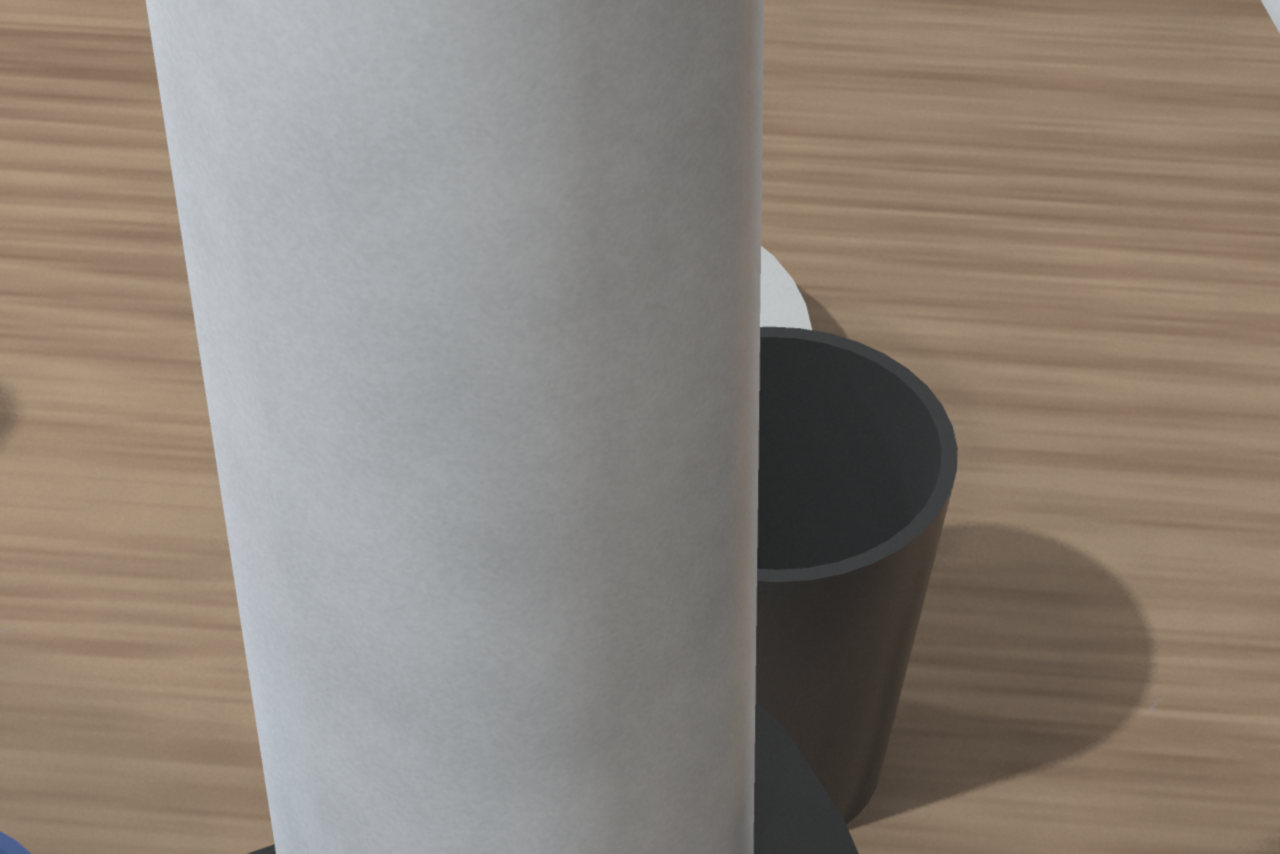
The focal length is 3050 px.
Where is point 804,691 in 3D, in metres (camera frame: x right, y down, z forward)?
(0.030, 0.049, 0.564)

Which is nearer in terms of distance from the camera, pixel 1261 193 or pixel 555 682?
pixel 555 682

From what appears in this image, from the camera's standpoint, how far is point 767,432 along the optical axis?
0.60 metres

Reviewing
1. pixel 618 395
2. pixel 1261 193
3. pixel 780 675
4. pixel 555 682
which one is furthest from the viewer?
pixel 1261 193

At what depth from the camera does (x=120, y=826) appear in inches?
24.06

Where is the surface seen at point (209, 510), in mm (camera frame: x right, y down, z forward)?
(-95, 18, 676)

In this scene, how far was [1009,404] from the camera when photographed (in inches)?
27.47

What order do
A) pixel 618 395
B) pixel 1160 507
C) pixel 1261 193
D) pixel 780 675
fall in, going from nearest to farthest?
pixel 618 395
pixel 780 675
pixel 1160 507
pixel 1261 193

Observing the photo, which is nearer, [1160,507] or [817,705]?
[817,705]

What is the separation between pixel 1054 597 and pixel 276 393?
1.173 ft

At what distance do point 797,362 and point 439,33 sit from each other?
30.9cm

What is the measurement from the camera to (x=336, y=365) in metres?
0.31

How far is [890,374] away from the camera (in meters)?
0.58

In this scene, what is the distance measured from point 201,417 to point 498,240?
408mm

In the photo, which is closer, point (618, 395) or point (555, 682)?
point (618, 395)

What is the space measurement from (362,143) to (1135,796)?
36.0 centimetres

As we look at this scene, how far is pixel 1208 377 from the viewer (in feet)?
2.31

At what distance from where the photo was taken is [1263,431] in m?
0.69

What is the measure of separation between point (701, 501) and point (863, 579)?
20.5 centimetres

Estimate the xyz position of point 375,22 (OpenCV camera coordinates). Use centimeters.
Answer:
(-2.4, -3.7, 28.3)

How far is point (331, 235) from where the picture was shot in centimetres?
30.2

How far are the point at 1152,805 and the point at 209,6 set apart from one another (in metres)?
0.37

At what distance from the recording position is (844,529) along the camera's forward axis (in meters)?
0.61
